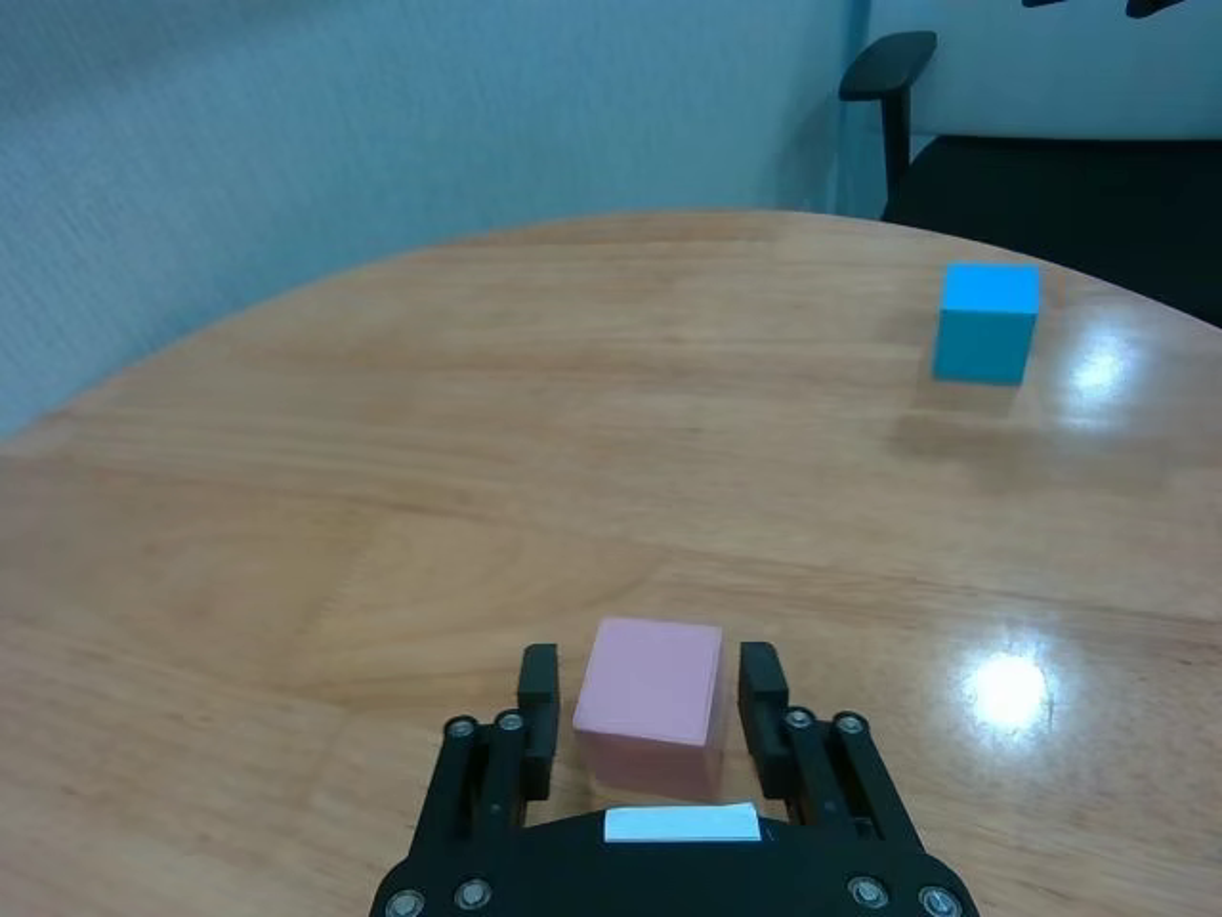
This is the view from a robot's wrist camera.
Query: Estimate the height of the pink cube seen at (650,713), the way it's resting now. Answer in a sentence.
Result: I'd say 3.1 centimeters.
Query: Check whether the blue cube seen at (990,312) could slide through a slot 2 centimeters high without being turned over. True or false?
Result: false
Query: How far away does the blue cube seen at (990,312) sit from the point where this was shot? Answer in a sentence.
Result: The blue cube seen at (990,312) sits about 24.7 centimeters away.
